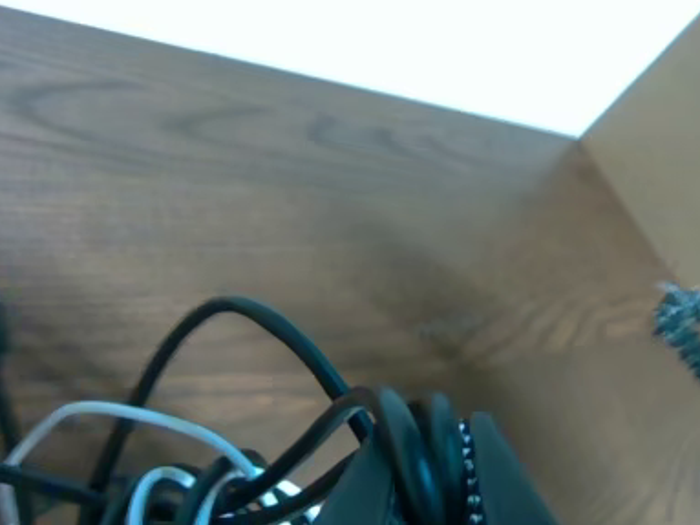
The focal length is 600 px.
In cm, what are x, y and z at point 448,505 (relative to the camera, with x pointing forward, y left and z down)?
(7.6, -1.3, 3.1)

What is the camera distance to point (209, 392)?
36.8 centimetres

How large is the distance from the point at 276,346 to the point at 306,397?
0.131 feet

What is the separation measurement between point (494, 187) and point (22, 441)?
0.538m

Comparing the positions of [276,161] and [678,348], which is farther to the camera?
[276,161]

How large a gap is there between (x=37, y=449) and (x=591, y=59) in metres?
0.767

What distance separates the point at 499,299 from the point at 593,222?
11.95 inches

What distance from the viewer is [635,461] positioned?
529mm

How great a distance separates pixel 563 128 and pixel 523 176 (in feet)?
0.691

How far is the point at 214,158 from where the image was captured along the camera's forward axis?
1.595ft

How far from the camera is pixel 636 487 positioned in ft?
1.673

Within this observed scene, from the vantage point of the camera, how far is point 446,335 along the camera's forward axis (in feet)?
1.645

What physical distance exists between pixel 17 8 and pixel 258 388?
34.1 cm

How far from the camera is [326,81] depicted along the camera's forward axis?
25.19 inches

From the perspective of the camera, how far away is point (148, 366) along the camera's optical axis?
0.355m

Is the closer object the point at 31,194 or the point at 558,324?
the point at 31,194

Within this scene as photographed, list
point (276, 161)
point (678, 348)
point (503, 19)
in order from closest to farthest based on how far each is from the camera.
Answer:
point (678, 348), point (276, 161), point (503, 19)

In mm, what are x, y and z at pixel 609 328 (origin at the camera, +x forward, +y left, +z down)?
(645, -295, 76)

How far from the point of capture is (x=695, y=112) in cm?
78.1

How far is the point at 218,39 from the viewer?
0.554 meters

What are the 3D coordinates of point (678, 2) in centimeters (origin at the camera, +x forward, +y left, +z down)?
(73.9, -44.8, -35.5)

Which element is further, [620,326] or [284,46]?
[620,326]

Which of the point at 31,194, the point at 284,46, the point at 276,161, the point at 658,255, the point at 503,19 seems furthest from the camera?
the point at 658,255
